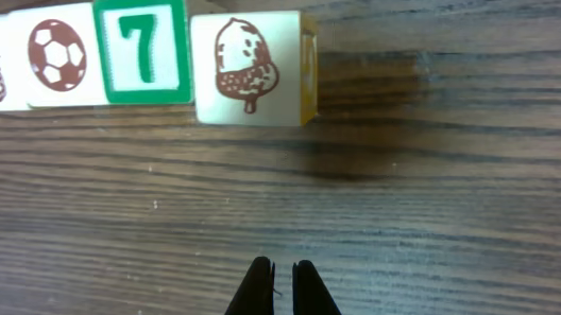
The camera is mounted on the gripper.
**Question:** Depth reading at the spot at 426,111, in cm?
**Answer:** 11.1 cm

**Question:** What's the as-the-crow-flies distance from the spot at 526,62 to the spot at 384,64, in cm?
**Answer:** 4.2 cm

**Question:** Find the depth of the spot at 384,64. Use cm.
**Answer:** 11.1 cm

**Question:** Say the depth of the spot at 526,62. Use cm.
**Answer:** 10.0 cm

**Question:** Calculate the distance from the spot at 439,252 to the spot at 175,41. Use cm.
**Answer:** 11.1 cm

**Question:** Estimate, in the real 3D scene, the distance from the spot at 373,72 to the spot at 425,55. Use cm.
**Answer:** 1.7 cm

